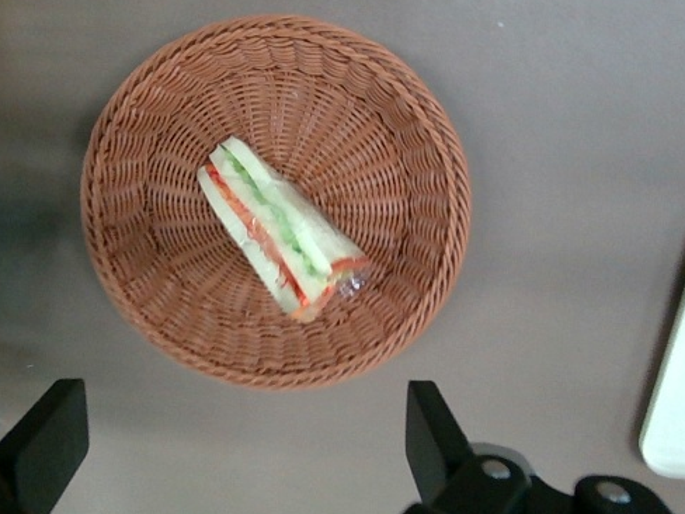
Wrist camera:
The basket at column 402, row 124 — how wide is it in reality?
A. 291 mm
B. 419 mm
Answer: A
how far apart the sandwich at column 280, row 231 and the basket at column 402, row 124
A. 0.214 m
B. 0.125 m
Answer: B
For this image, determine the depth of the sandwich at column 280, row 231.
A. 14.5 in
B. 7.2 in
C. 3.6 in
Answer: A
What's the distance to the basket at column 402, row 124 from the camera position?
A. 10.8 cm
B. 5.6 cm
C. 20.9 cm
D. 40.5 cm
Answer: D
